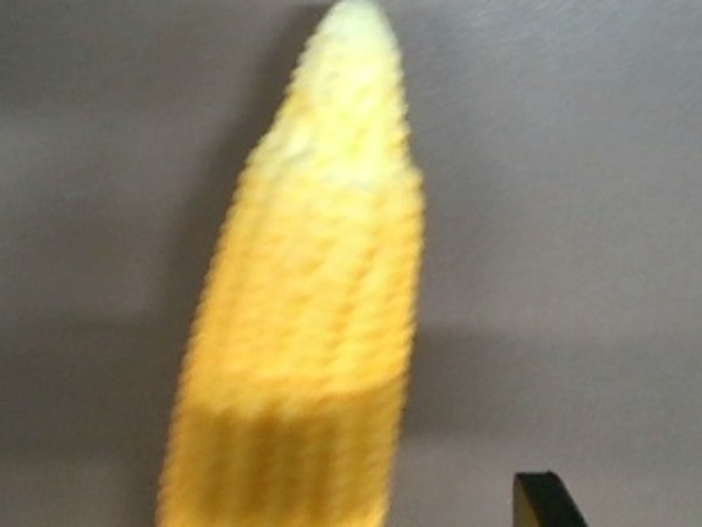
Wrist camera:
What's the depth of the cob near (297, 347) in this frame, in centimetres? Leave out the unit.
16.4
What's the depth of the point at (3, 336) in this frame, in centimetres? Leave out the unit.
20.2
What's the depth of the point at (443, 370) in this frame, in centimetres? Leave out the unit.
21.2
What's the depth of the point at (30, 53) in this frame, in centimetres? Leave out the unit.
18.3
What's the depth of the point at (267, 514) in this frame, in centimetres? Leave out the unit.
16.9
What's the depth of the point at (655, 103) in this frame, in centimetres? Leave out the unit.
19.5
